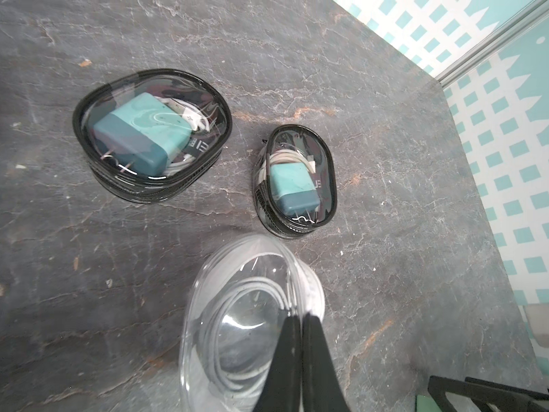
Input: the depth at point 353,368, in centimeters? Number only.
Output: 22.0
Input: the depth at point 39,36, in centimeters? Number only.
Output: 18.8
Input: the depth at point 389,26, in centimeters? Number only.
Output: 52.1
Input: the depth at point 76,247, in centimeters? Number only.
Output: 16.1
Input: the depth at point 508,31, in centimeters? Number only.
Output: 50.1
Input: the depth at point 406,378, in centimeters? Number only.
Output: 24.5
